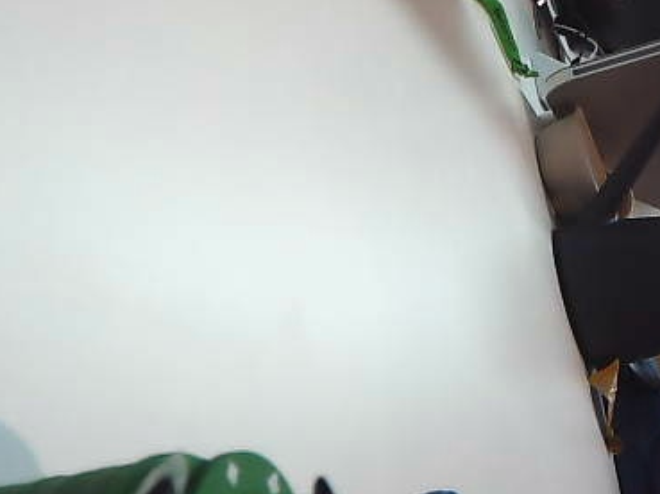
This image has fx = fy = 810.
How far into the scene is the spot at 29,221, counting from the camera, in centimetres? It's about 17.2cm away.
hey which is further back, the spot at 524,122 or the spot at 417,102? That would be the spot at 524,122.
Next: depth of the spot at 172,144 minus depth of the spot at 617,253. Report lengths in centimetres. -54.6cm, approximately.
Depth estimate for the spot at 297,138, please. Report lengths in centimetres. 30.5cm from the camera.
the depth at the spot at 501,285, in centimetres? Roughly 55.8cm.
